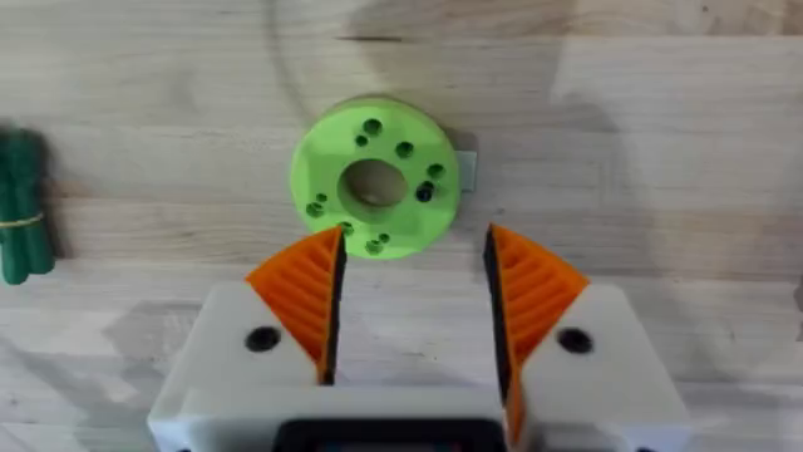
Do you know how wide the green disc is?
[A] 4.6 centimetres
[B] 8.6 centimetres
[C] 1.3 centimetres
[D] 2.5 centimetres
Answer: [B]
